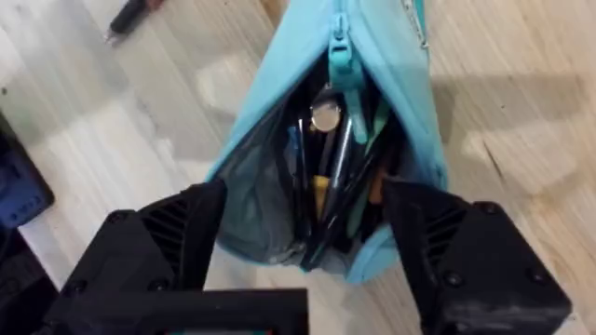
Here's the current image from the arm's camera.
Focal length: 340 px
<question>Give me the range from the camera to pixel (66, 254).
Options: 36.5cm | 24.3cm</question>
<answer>36.5cm</answer>
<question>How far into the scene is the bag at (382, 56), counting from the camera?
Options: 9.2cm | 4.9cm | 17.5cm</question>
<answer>17.5cm</answer>
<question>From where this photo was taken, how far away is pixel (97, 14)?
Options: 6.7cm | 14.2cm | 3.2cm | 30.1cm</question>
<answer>30.1cm</answer>
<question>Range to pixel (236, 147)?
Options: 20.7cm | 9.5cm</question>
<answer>20.7cm</answer>
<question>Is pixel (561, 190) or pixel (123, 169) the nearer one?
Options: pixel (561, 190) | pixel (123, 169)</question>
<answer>pixel (561, 190)</answer>
